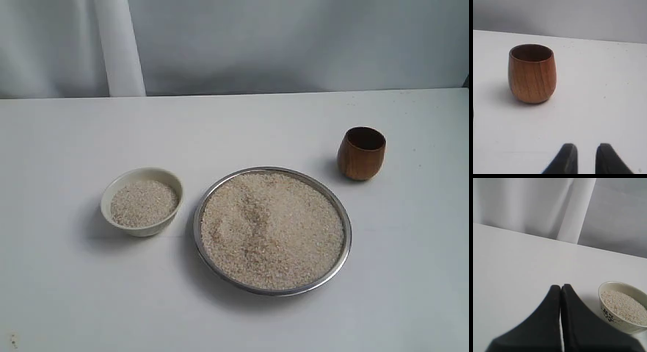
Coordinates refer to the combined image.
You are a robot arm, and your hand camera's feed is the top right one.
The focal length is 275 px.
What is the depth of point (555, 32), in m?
0.72
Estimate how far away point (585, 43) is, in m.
0.70
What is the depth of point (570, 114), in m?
0.44
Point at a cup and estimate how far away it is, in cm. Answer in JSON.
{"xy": [532, 73], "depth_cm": 40.2}
